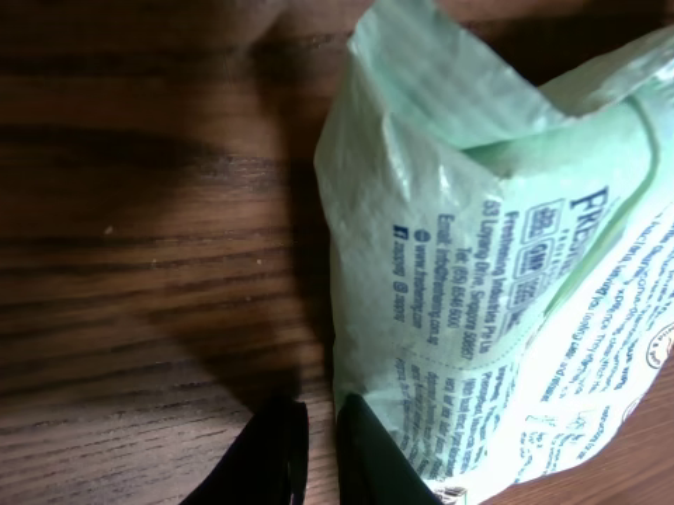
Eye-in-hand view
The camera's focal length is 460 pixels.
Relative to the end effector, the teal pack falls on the right.
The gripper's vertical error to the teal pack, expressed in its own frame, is 0.049 m up.
